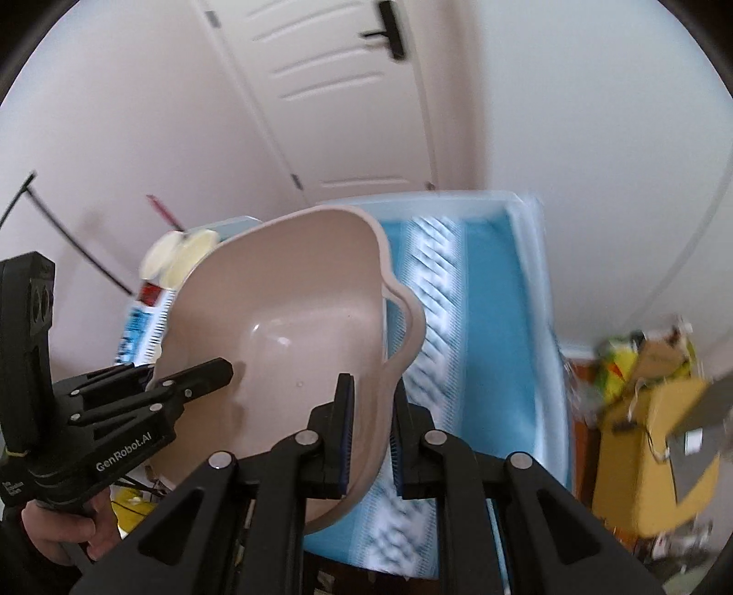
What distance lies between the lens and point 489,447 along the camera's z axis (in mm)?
171

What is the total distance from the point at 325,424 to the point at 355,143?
122.3 centimetres

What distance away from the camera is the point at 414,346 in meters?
0.093

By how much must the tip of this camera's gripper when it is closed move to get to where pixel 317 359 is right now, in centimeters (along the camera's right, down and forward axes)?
(-3.1, -0.4, 5.1)

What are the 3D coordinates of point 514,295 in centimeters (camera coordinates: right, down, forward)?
(13.9, -1.3, 23.4)

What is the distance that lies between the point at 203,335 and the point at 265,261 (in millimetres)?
68

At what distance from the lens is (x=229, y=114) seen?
835 mm

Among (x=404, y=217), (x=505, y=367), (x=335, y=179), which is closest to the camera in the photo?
(x=505, y=367)

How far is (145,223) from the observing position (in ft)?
2.174

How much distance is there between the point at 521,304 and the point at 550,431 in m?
0.117

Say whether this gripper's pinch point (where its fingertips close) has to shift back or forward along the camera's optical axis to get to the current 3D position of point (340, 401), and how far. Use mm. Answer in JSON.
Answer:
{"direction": "back", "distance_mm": 32}

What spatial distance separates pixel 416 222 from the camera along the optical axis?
1.028ft

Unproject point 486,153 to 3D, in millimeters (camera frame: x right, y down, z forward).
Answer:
(192, -244, 365)

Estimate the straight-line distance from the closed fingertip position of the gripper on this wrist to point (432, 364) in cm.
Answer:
10.5

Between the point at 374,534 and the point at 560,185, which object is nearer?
the point at 374,534

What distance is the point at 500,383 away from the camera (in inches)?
7.74

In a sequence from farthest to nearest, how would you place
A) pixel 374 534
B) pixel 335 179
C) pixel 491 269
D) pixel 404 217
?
pixel 335 179 > pixel 404 217 > pixel 491 269 > pixel 374 534

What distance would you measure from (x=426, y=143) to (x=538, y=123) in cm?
79.2

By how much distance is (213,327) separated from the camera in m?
0.180

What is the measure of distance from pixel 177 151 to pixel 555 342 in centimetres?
108.0

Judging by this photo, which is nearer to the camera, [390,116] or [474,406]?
[474,406]

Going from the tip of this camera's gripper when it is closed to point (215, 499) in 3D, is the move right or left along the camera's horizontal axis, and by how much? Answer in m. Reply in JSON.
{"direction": "left", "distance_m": 0.037}

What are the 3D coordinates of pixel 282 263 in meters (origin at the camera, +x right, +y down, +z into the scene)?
(-0.054, -0.030, 0.182)

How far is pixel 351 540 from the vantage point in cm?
16.5

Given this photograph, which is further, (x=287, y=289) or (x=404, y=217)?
(x=404, y=217)

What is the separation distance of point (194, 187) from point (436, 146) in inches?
36.72

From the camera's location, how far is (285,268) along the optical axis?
183mm
